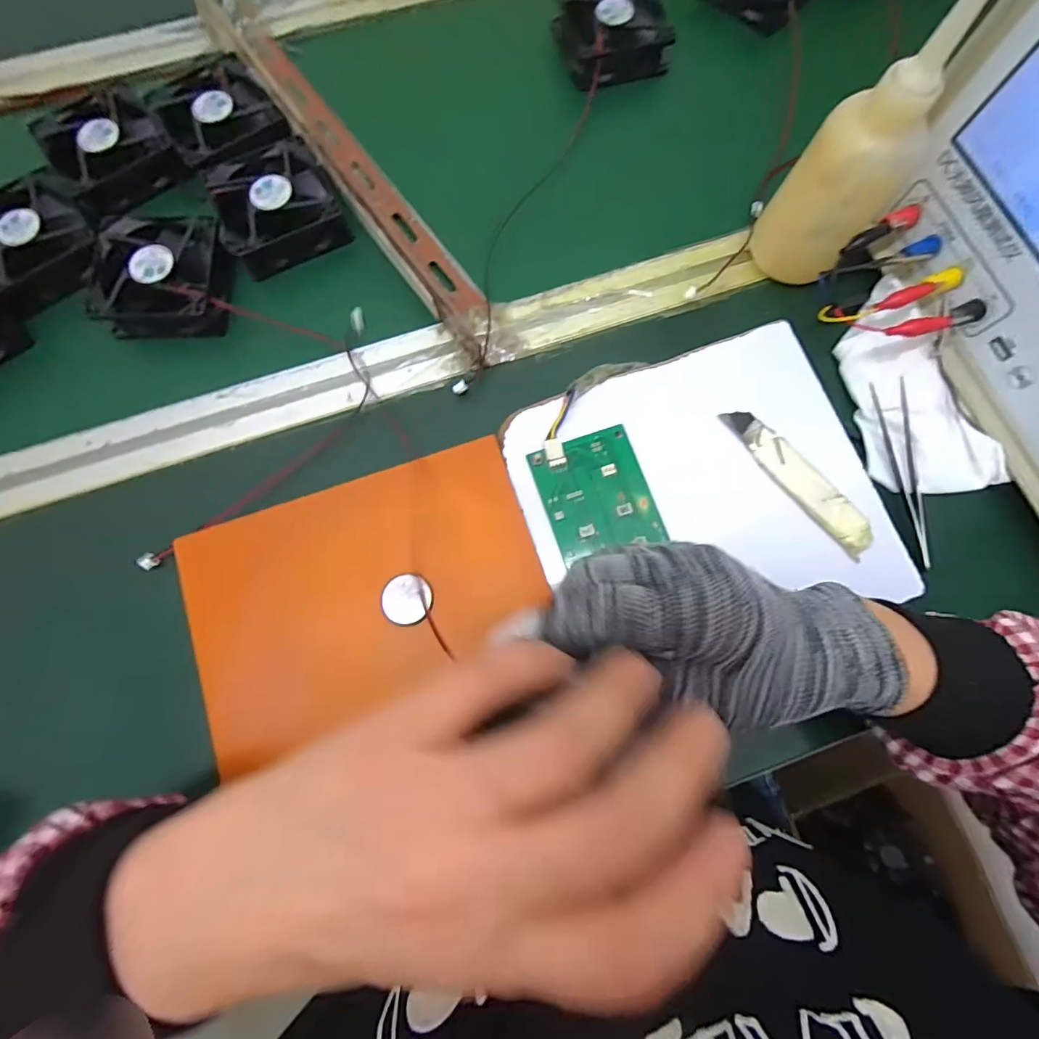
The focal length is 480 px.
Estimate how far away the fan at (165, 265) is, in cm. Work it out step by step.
Edge pixels: (87, 277), (234, 277)
True span across the view ≈ 10.3 cm
Span in the image = 234 − 87 = 147 px
Depth = focal length × true span ÷ span in the image = 480 × 10.3 ÷ 147 = 33.6 cm
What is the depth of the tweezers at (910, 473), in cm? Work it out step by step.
Edge pixels: (899, 396), (931, 564)
True span across the view ≈ 10.9 cm
Span in the image = √((931 − 899)² + (564 − 396)²) = 171 px
Depth = focal length × true span ÷ span in the image = 480 × 10.9 ÷ 171 = 30.6 cm
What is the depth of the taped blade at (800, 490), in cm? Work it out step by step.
Edge pixels: (731, 412), (869, 548)
True span across the view ≈ 12.0 cm
Span in the image = √((869 − 731)² + (548 − 412)²) = 194 px
Depth = focal length × true span ÷ span in the image = 480 × 12.0 ÷ 194 = 29.7 cm
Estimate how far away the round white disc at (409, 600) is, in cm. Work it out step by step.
Edge pixels: (406, 573), (406, 627)
True span across the view ≈ 3.1 cm
Span in the image = 627 − 573 = 54 px
Depth = focal length × true span ÷ span in the image = 480 × 3.1 ÷ 54 = 27.6 cm
